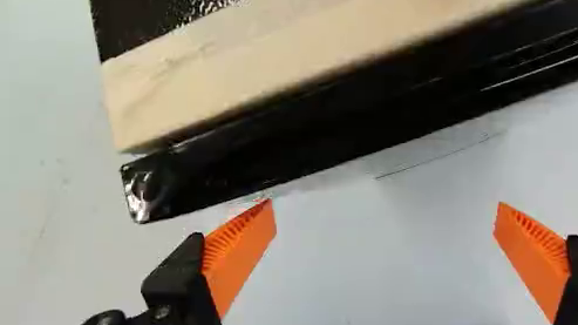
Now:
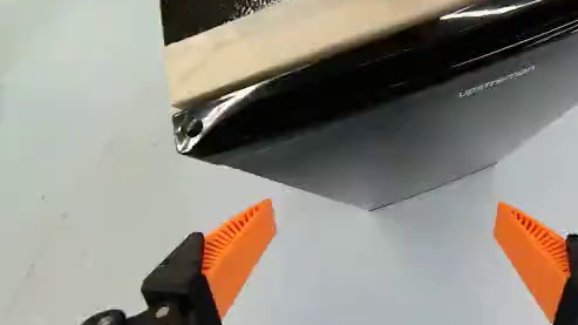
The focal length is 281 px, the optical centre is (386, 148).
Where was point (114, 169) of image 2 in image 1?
[104, 138]
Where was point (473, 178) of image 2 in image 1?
[480, 147]
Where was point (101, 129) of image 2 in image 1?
[84, 95]
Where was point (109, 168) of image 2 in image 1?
[99, 137]
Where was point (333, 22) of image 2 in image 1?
[333, 32]
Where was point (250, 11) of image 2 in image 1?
[212, 8]
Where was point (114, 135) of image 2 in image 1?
[98, 101]
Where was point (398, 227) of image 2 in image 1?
[401, 196]
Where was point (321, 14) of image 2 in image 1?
[315, 18]
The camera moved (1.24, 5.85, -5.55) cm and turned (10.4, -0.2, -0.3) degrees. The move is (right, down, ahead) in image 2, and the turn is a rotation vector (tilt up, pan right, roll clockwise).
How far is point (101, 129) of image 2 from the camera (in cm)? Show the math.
Same point in image 1: (84, 95)
Lens distortion: too large to triangulate
Depth by eye ≈ 110.4 cm
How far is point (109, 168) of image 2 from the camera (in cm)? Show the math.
Same point in image 1: (99, 137)
Lens distortion: too large to triangulate
Depth by eye ≈ 104.7 cm
